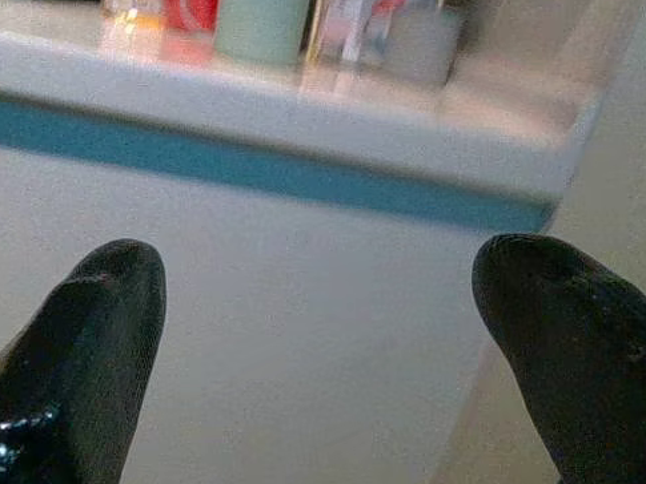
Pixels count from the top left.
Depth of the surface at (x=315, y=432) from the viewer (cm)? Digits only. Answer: 47.8
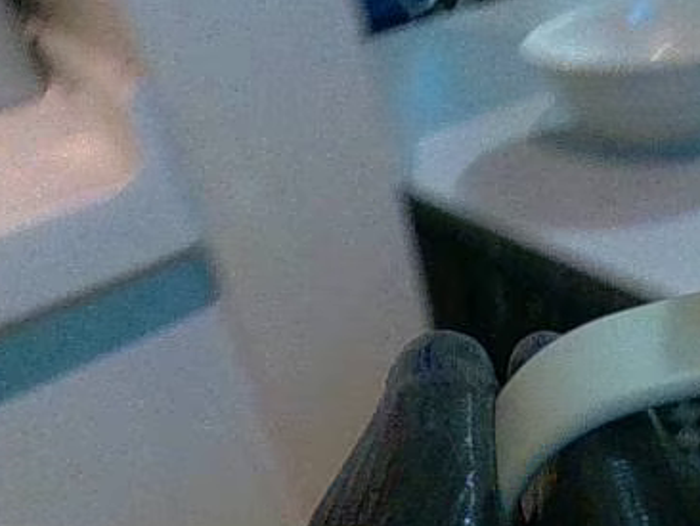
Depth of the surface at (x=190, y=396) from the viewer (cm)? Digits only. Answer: 38.7
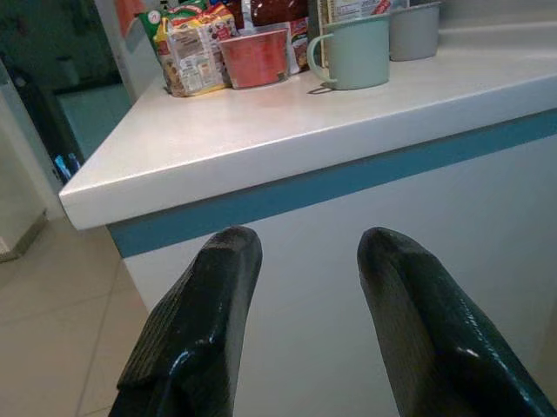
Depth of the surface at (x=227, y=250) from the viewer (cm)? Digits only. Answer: 8.0
